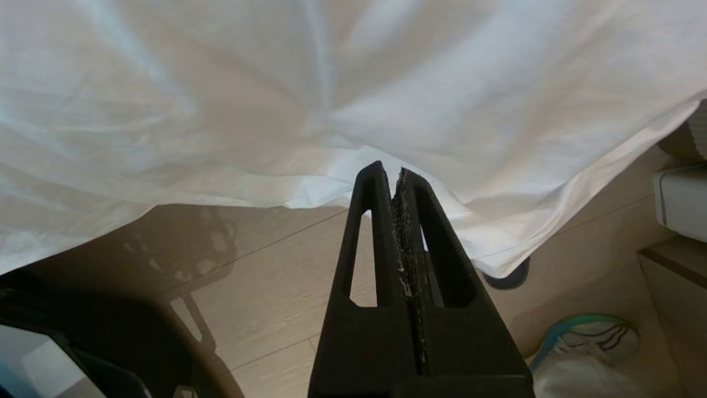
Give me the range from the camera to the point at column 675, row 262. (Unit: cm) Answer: around 66.6 centimeters
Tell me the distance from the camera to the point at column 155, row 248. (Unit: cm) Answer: around 78.6 centimeters
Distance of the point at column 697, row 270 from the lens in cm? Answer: around 62.2 centimeters
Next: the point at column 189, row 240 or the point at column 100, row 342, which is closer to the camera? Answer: the point at column 100, row 342
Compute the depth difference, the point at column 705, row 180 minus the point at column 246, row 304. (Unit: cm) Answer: around -18.8 centimeters
